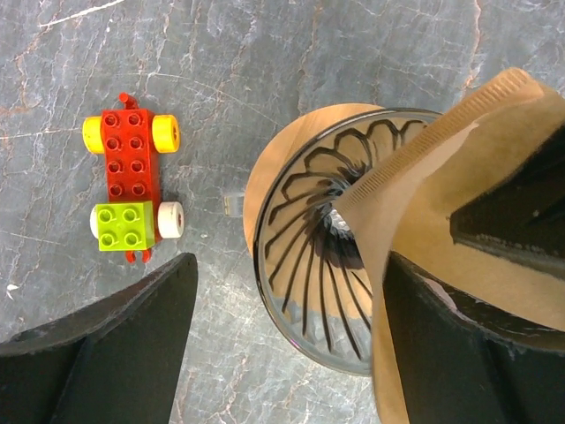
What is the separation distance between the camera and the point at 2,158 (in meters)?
0.296

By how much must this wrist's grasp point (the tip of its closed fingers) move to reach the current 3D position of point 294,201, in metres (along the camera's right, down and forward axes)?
(0.003, -0.023, 0.012)

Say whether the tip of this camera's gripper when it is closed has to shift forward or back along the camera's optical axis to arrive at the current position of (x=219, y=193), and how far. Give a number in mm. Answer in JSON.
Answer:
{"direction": "forward", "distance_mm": 151}

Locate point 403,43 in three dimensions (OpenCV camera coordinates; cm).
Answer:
(9.3, -12.9, 29.0)

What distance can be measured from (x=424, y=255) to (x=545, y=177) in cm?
5.3

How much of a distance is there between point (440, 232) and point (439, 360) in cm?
7.4

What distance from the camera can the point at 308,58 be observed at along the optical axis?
11.45 inches

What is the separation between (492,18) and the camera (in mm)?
289

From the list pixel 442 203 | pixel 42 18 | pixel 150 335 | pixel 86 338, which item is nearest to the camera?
pixel 86 338

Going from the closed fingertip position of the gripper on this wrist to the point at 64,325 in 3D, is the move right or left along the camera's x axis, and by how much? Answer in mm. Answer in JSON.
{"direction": "left", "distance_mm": 49}

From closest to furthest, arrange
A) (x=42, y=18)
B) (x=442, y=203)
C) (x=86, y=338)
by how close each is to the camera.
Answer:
(x=86, y=338), (x=442, y=203), (x=42, y=18)

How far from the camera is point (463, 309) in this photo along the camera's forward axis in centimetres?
8.9

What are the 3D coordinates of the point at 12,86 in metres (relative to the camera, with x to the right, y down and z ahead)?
(-0.203, -0.095, 0.290)

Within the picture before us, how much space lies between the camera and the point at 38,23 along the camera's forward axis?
286 mm

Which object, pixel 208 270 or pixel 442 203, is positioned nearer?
pixel 442 203

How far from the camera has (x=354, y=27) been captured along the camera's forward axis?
0.947ft

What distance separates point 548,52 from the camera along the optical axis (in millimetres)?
292

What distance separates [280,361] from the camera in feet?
1.035

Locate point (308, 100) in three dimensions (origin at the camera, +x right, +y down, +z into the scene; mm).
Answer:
(20, -86, 294)

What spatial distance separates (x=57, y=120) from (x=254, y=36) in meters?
0.163

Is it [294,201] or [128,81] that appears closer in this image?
[294,201]

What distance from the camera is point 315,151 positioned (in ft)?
0.471

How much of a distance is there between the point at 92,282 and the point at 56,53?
0.579 feet

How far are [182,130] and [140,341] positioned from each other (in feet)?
0.739

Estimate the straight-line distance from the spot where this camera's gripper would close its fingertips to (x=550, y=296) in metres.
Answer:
0.107

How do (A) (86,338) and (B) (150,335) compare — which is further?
(B) (150,335)

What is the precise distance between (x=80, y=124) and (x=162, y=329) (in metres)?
0.241
